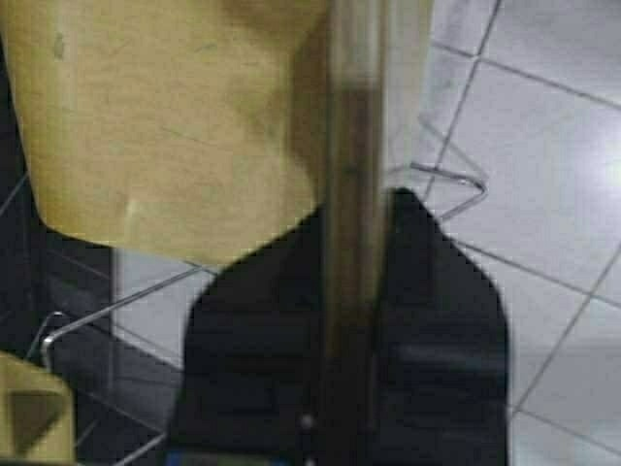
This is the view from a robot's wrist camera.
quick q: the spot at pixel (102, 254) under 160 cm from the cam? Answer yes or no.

Yes

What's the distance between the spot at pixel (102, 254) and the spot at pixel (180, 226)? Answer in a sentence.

I get 68.5 cm.

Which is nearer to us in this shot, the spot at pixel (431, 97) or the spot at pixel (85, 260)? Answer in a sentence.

Pretty sure it's the spot at pixel (431, 97).

